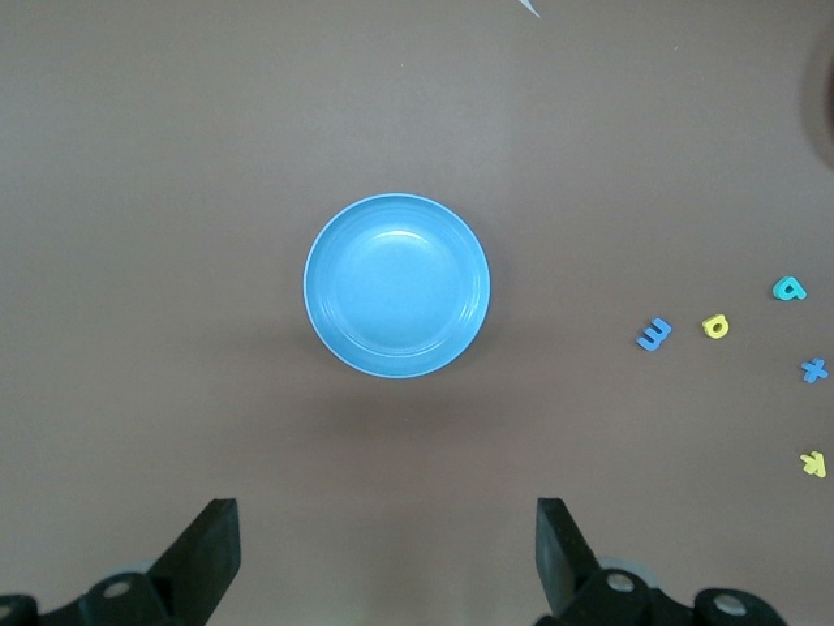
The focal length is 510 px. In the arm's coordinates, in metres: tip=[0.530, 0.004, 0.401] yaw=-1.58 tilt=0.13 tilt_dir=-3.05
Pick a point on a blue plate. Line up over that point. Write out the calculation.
Blue plate: pixel (398, 286)
Where the gripper would land: (406, 295)
Gap right in the picture ≈ -0.009 m
Gap up in the picture ≈ 0.010 m
Picture right, in the arm's axes = (cos(yaw), sin(yaw)) = (cos(-1.58), sin(-1.58)) = (-0.009, -1.000)
Picture up, in the arm's axes = (-sin(yaw), cos(yaw)) = (1.000, -0.009)
Move = gap right × picture right + gap up × picture up = -0.009 × (-0.009, -1.000) + 0.010 × (1.000, -0.009) = (0.010, 0.009) m
New position = tip + move = (0.530, 0.004) + (0.010, 0.009) = (0.540, 0.013) m
Distance to move = √(0.010² + 0.009²) = 0.013 m
Lined up already (within 0.02 m)? 0.013 < 0.02, so yes
